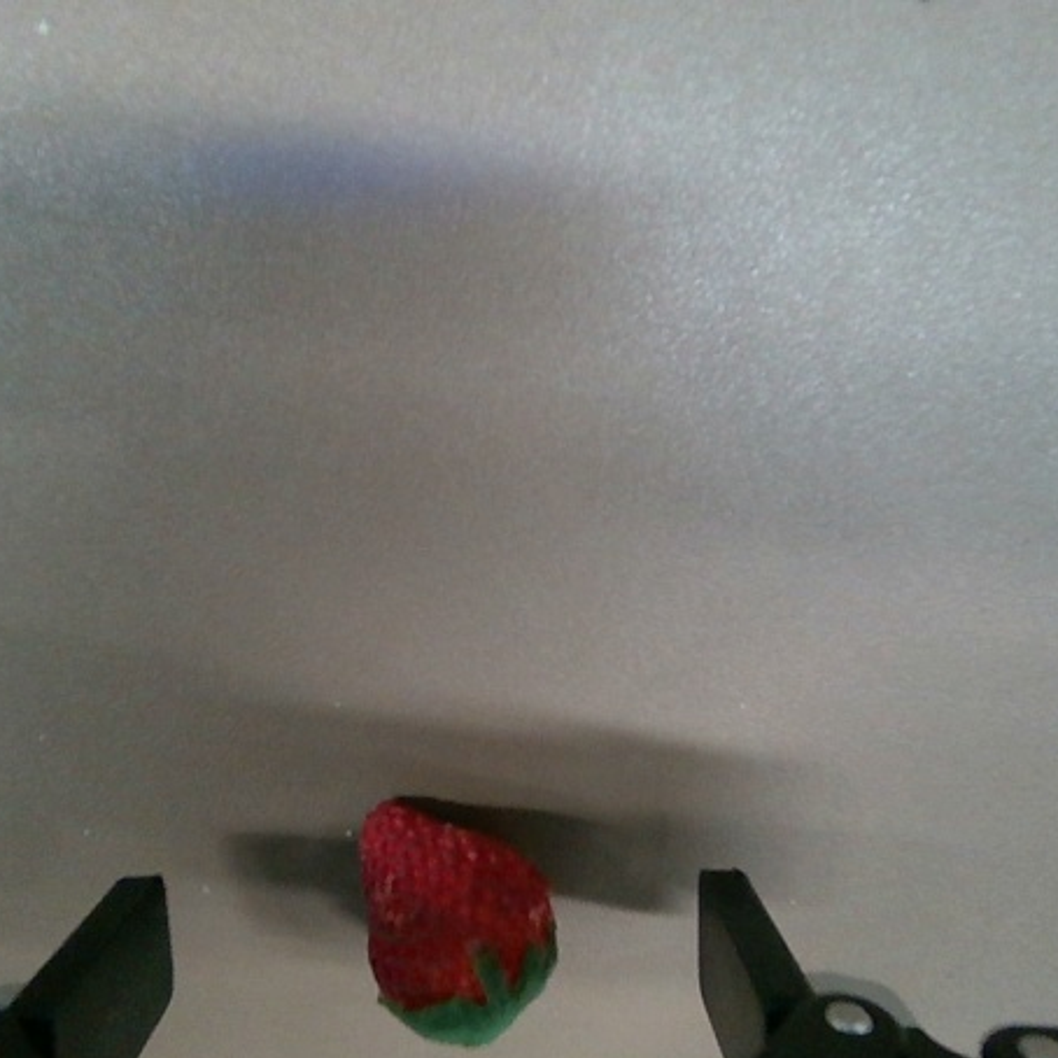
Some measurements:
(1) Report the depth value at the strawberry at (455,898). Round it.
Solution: 13 centimetres.
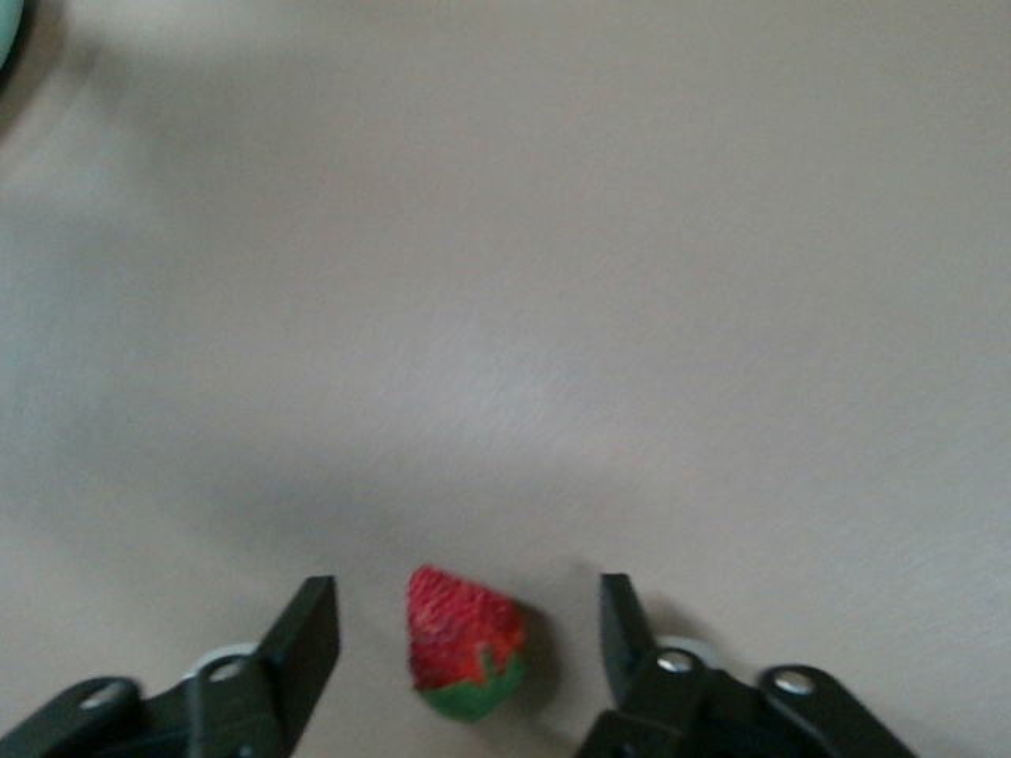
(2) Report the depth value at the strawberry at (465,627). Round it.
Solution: 16 centimetres.
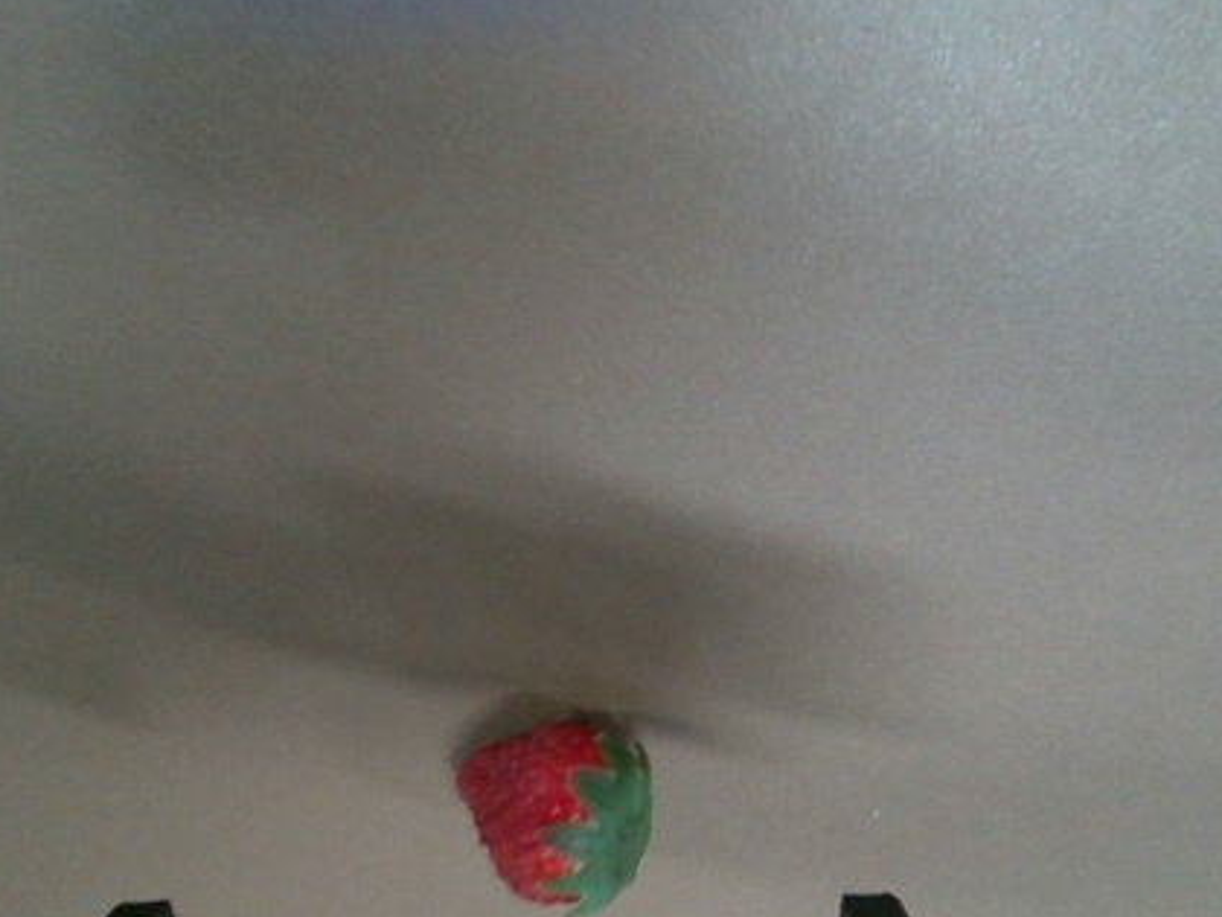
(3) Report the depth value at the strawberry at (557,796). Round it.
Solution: 19 centimetres.
